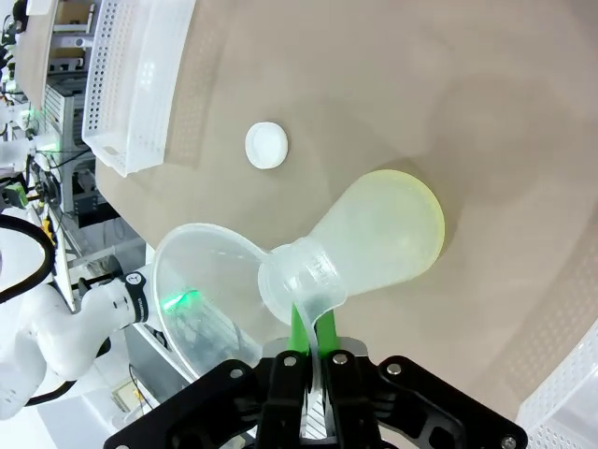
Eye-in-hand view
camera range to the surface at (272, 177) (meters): 0.388
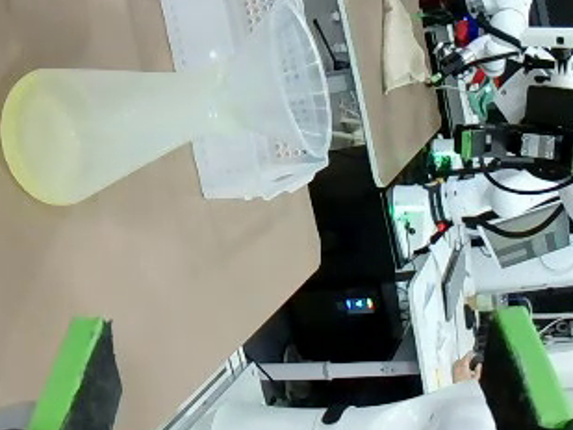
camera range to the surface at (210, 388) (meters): 0.899
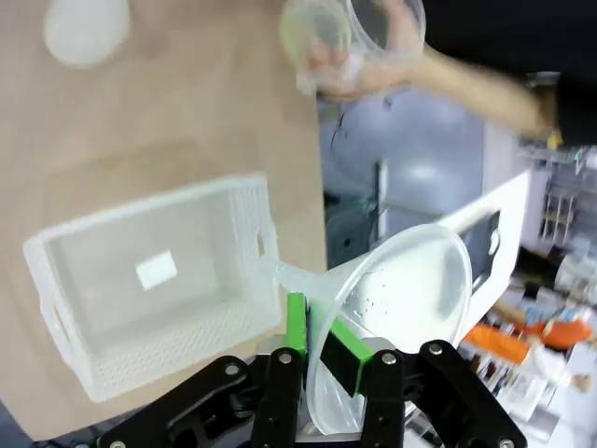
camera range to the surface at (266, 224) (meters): 0.432
